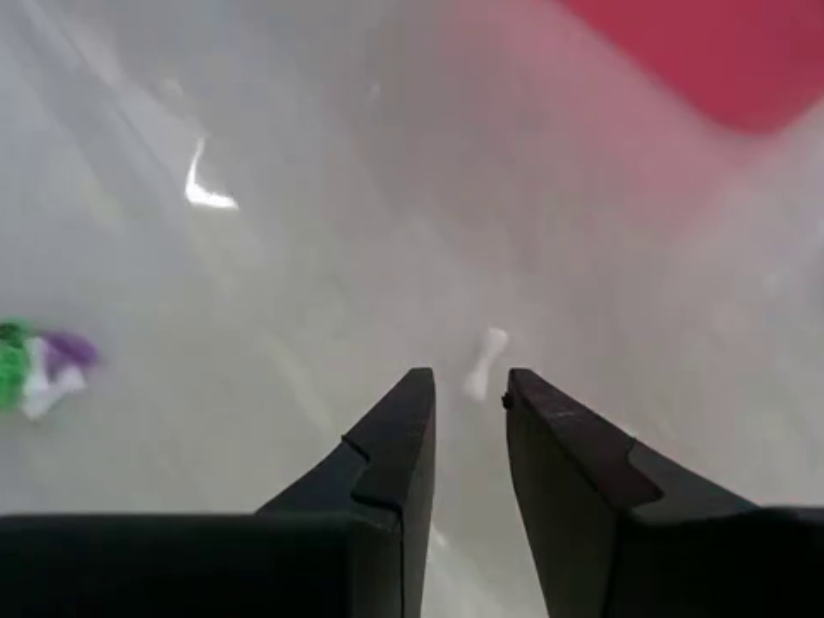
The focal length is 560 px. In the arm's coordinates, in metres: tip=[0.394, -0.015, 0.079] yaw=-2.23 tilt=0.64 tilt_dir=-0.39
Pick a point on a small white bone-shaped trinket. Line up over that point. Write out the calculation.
Small white bone-shaped trinket: at (484, 364)
Going straight down, the gripper lands at: (509, 419)
Offset right in the image ≈ -0.008 m
Offset up in the image ≈ 0.018 m
Image right, in the arm's axes = (cos(yaw), sin(yaw)) = (cos(-2.23), sin(-2.23)) = (-0.612, -0.790)
Image up, in the arm's axes = (-sin(yaw), cos(yaw)) = (0.790, -0.612)
Move = offset right · image right + offset up · image up = -0.008 · (-0.612, -0.790) + 0.018 · (0.790, -0.612) = (0.019, -0.005) m
Goal = tip + move = (0.394, -0.015) + (0.019, -0.005) = (0.413, -0.020) m
Distance to move = √(0.019² + (-0.005)²) = 0.01965 m
Lined up before moving (within 0.02 m)? 0.01965 < 0.02, so yes
